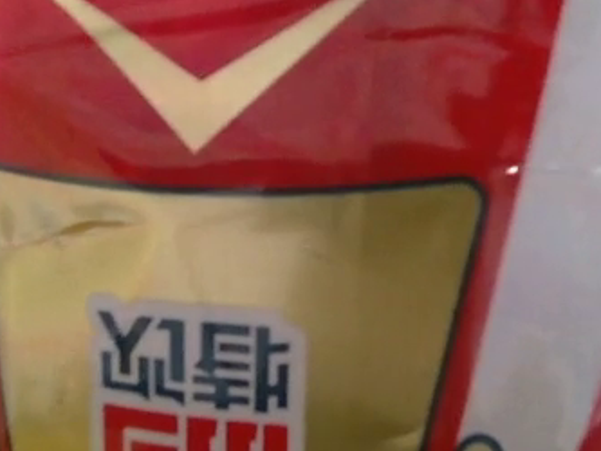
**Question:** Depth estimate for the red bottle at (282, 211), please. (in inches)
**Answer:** I'd estimate 2.1in.

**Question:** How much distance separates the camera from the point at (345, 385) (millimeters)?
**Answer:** Depth: 55mm.

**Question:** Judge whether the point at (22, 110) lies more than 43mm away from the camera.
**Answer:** yep

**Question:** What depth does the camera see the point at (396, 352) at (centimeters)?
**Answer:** Somewhere near 5.5cm.

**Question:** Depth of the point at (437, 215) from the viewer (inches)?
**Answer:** About 2.2in.

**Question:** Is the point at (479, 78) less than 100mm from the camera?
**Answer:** yep

